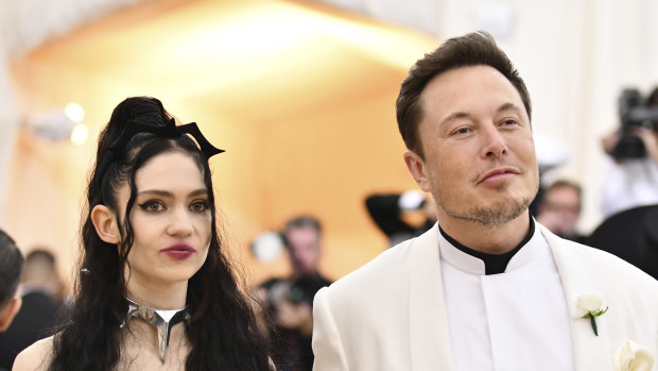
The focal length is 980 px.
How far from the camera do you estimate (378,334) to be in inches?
98.7

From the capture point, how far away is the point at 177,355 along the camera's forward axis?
2543 mm

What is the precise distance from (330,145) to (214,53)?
1846 mm

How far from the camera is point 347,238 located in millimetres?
9609

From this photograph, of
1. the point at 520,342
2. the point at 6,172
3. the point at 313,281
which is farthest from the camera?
the point at 6,172

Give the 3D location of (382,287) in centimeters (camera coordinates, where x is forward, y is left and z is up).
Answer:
(261, -14, -27)

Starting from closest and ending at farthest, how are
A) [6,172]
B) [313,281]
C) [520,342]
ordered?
1. [520,342]
2. [313,281]
3. [6,172]

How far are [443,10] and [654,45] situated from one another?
1.66m

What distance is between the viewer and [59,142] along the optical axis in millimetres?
7816

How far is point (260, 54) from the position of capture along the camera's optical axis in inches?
336

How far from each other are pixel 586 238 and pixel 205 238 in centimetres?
172

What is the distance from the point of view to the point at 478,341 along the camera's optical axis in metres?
2.46

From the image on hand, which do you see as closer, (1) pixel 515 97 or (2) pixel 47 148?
(1) pixel 515 97

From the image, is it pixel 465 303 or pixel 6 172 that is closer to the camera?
pixel 465 303

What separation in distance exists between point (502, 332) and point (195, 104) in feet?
22.5

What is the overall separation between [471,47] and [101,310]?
47.4 inches

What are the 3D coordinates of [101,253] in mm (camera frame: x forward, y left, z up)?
(2652, 615, -183)

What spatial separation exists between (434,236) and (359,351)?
41 cm

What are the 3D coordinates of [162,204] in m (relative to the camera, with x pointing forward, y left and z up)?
(2.54, 0.43, -0.05)

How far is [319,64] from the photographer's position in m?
8.77

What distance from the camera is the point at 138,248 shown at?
2.54 metres

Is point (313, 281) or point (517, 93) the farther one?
point (313, 281)

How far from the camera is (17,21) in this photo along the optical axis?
7582mm
